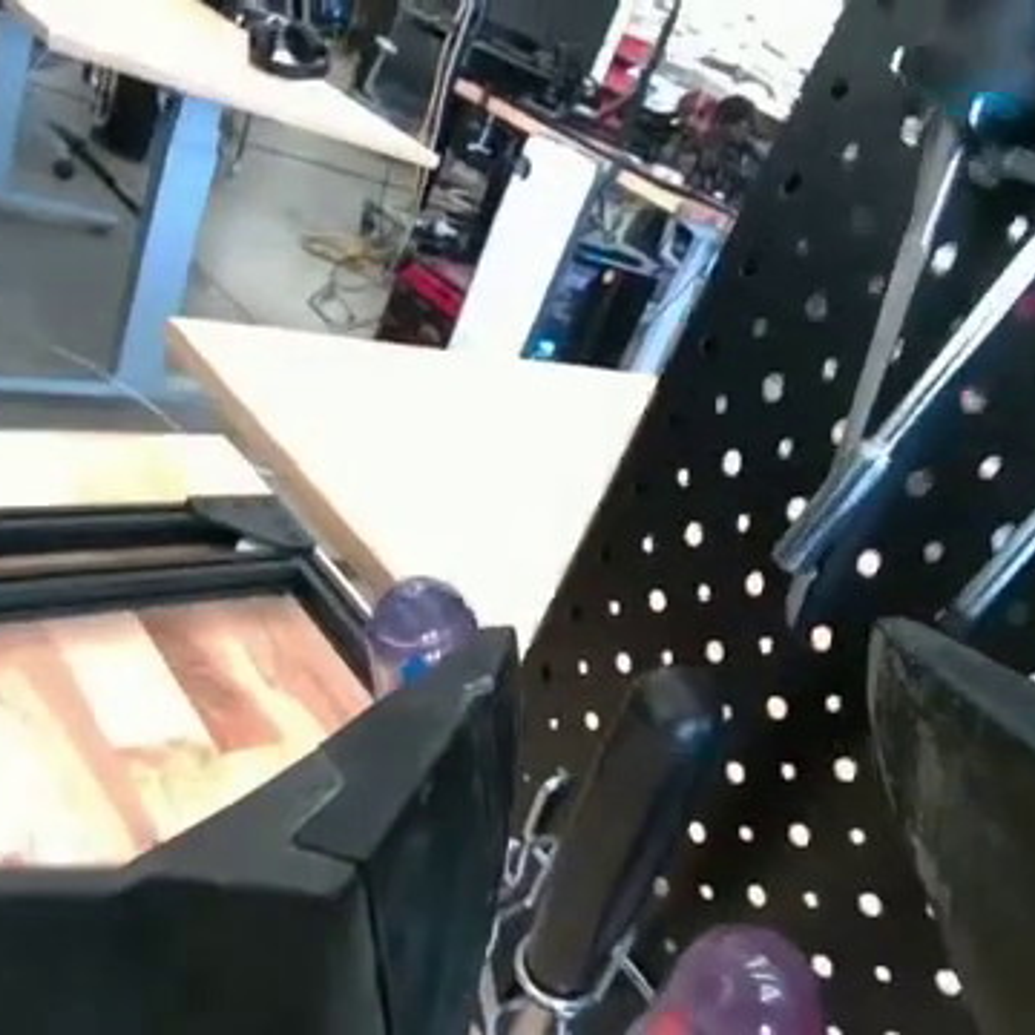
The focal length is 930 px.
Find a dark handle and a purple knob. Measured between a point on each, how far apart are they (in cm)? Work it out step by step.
Dark handle: at (645, 777), depth ≈ 22.7 cm
Purple knob: at (424, 616), depth ≈ 22.9 cm
Difference in the image plane ≈ 6.7 cm
Depth difference = 22.9 - 22.7 = 0.2 cm
Straight-line distance = sqrt(difference in the image plane^2 + depth difference^2) = sqrt(6.7^2 + 0.2^2) = 6.7 cm
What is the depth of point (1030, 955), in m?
0.074
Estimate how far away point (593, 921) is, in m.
0.249
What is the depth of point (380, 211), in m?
4.024
